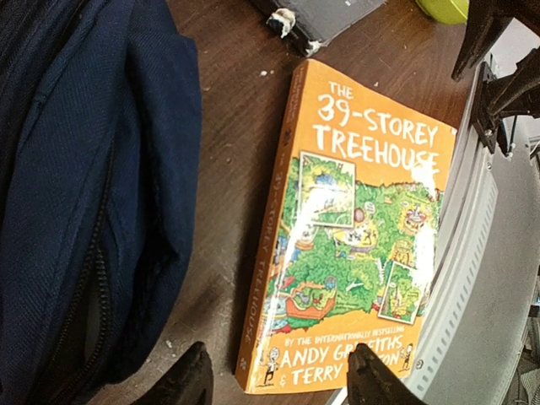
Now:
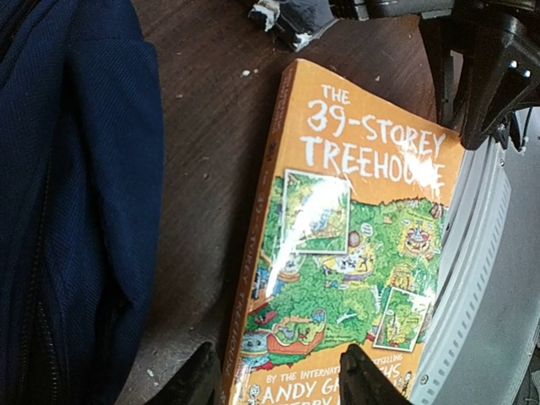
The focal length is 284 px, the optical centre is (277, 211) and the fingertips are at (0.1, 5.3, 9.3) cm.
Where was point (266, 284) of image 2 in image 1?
[285, 251]
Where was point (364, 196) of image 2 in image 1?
[366, 178]
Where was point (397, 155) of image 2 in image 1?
[396, 144]
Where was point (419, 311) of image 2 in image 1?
[419, 286]
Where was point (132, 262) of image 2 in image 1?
[181, 218]
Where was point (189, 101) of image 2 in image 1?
[214, 94]
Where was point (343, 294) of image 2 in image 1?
[351, 264]
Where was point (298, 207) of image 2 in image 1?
[311, 185]
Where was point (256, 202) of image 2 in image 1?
[274, 181]
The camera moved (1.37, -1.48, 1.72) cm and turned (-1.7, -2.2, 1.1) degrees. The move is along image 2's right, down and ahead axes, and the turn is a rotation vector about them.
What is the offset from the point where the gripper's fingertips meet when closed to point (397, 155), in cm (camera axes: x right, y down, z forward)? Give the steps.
Match in image 1: (396, 144)
Lens distortion: too large to triangulate
Depth: about 15.8 cm
Right of the camera: about 7.2 cm
Down from the camera: about -3.3 cm
From the fingertips = (right, down, depth) - fingertips = (7.2, -3.3, 15.8) - (0.1, 5.3, 9.3) = (7.1, -8.6, 6.5) cm
Between the fingers? no
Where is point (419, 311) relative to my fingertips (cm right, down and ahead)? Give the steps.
Match in image 1: (419, 286)
Lens distortion: too large to triangulate
Depth: about 16.2 cm
Right of the camera: about 9.3 cm
Down from the camera: about 6.6 cm
From the fingertips = (right, down, depth) - fingertips = (9.3, 6.6, 16.2) - (0.1, 5.3, 9.3) = (9.2, 1.3, 6.9) cm
Between the fingers? no
